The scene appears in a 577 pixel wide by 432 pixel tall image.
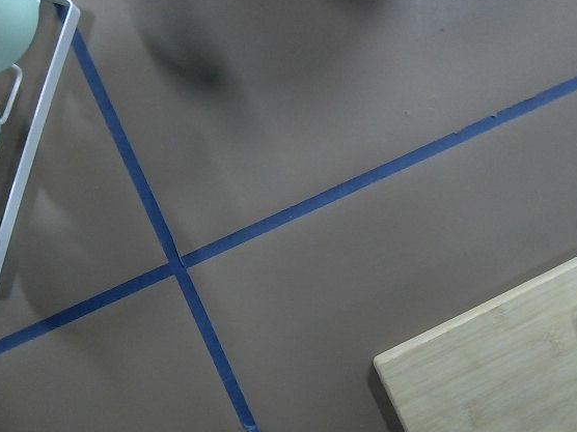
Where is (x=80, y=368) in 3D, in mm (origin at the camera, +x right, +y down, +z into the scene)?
(-154, 113, 358)

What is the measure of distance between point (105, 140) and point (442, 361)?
298mm

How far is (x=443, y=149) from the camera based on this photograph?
371mm

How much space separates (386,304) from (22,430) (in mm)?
285

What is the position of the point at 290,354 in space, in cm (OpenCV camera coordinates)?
(0.1, 10.4, 36.1)

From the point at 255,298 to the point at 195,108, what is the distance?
0.15 m

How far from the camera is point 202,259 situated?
364 mm

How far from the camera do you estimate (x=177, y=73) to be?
1.216 feet

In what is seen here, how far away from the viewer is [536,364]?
345 millimetres

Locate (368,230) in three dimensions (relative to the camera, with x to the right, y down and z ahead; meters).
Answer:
(0.061, 0.011, 0.366)

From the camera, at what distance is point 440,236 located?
367 mm

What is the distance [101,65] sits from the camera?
370 millimetres

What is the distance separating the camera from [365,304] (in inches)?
14.31

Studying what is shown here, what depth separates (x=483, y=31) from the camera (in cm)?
37.6

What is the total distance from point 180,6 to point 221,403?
0.994 feet

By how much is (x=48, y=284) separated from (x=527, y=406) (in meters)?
0.36

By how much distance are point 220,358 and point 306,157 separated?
16.5cm

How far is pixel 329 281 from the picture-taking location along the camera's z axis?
0.36 meters
